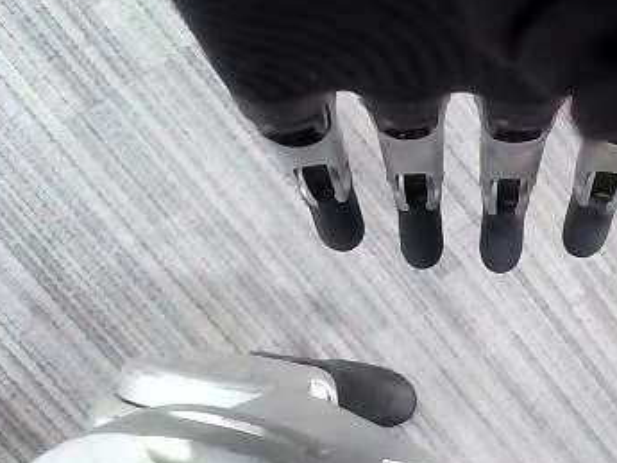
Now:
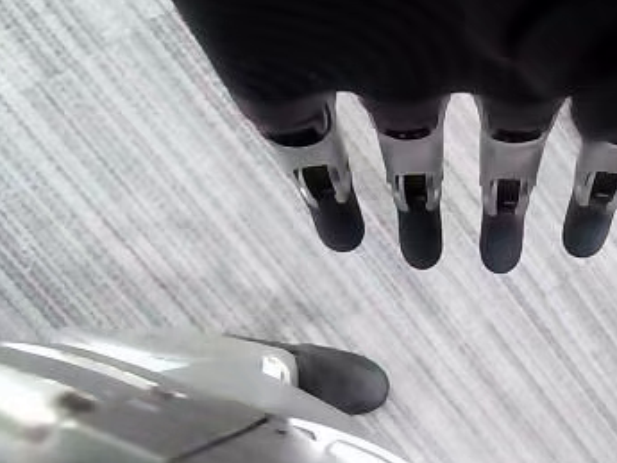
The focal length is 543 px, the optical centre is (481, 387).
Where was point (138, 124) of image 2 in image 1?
[174, 149]
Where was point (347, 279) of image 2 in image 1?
[375, 295]
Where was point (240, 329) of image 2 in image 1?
[272, 346]
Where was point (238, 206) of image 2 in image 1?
[270, 226]
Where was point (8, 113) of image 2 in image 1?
[51, 143]
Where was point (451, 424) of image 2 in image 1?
[479, 436]
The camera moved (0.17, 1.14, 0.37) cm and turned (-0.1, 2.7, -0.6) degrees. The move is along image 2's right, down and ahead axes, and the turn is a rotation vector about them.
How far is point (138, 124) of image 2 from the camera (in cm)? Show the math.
Match in image 1: (174, 149)
Lens distortion: small
Corrected for the turn = (174, 149) rotated by (0.1, -2.7, 0.6) degrees = (142, 138)
Disparity in y = 138 − 124 = 14 px
Pixels from centre = 138 − 387 = -249 px
Depth = (focal length × move down − pixels from centre × move ahead) ÷ disparity = (543 × 1.14 − (-249) × 0.37) ÷ 14 = (619.02 − (-92.13)) ÷ 14 = 711.15 ÷ 14 = 50.8 cm
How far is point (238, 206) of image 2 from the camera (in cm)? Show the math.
Match in image 1: (270, 226)
Lens distortion: small
Corrected for the turn = (270, 226) rotated by (0.1, -2.7, 0.6) degrees = (242, 219)
Disparity in y = 219 − 206 = 13 px
Pixels from centre = 219 − 387 = -168 px
Depth = (focal length × move down − pixels from centre × move ahead) ÷ disparity = (543 × 1.14 − (-168) × 0.37) ÷ 13 = (619.02 − (-62.16)) ÷ 13 = 681.18 ÷ 13 = 52.4 cm
